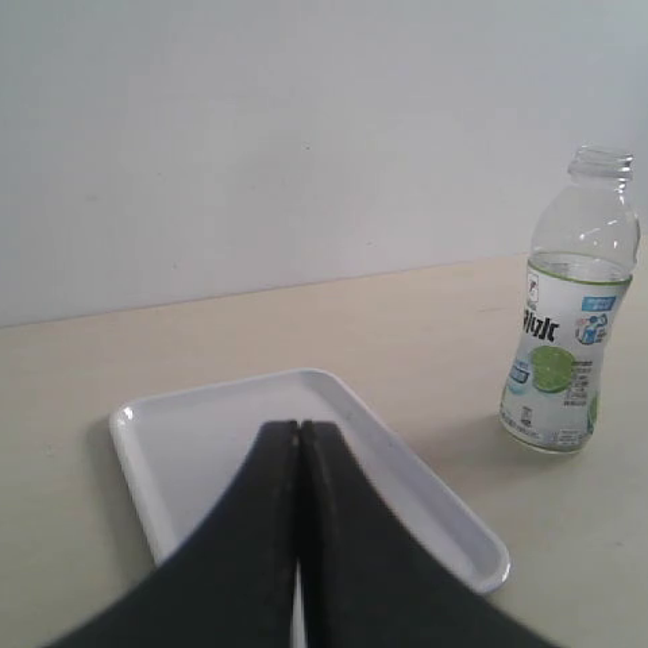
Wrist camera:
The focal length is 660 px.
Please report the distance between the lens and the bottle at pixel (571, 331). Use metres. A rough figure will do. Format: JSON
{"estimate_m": 0.47}
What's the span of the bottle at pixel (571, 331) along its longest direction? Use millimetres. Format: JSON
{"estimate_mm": 221}
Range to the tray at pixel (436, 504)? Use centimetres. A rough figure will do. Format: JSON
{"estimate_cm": 44}
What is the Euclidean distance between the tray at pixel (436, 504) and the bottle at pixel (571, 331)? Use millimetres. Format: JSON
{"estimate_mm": 154}
